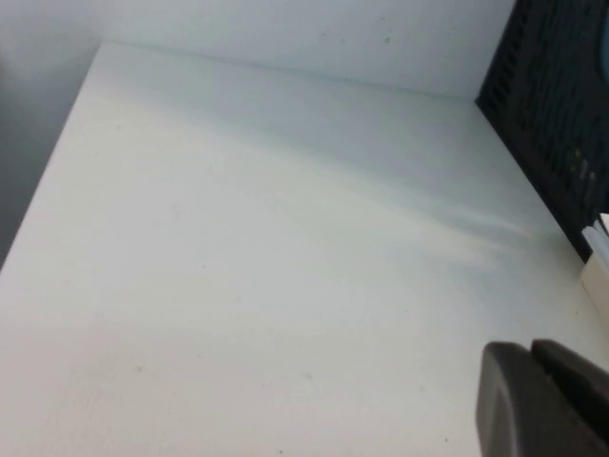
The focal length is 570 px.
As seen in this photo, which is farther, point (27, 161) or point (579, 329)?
point (27, 161)

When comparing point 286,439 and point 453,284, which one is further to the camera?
point 453,284

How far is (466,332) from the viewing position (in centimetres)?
34.3

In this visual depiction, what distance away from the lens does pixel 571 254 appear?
1.421 feet

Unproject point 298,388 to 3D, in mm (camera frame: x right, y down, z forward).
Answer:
(-1, 76, 286)

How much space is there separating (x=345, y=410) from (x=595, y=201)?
0.266 m

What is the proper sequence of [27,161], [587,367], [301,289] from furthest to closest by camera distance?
[27,161] > [301,289] > [587,367]

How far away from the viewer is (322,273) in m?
0.354

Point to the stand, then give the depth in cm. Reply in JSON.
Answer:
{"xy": [552, 105], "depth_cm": 48.9}

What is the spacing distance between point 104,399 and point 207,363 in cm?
5.1

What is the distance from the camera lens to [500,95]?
0.576 meters

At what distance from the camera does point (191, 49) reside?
1.809ft

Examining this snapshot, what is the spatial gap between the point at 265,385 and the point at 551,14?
414 mm

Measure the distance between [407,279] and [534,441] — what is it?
0.297 m

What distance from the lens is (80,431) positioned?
0.245 meters

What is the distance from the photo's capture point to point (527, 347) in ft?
1.092

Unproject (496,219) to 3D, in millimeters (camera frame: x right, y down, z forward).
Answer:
(151, -13, 448)

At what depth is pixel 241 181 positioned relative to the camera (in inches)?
16.11
